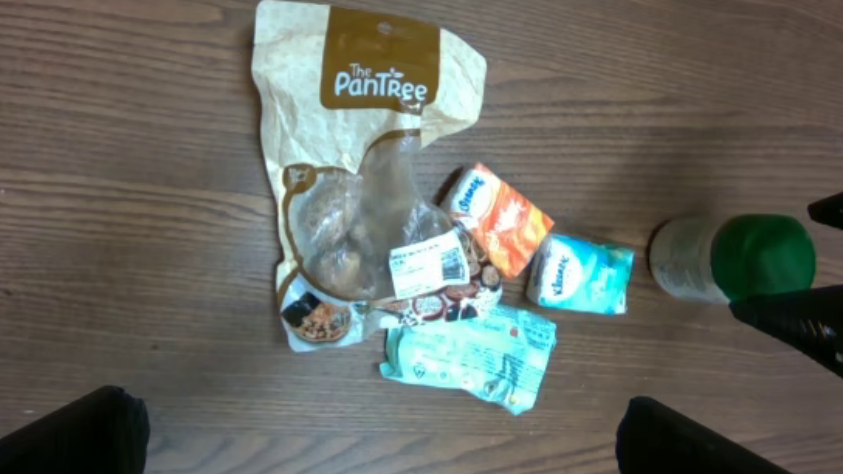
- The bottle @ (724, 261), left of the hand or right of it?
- Right
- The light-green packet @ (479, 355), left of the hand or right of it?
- Right
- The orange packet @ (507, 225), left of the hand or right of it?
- Right
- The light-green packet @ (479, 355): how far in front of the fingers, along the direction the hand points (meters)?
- About 0.205 meters
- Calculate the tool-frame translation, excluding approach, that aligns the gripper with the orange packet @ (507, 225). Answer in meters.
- Right: 0.091 meters, down: 0.073 meters
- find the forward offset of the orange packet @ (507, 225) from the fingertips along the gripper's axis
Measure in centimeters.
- About 24.9 centimeters
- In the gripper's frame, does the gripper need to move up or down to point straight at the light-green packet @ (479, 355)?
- Down
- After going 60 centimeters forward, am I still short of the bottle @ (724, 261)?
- No
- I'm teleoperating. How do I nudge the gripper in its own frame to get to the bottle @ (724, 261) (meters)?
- Right: 0.240 meters, down: 0.092 meters, forward: 0.232 meters
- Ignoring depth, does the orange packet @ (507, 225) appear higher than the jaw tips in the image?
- Yes
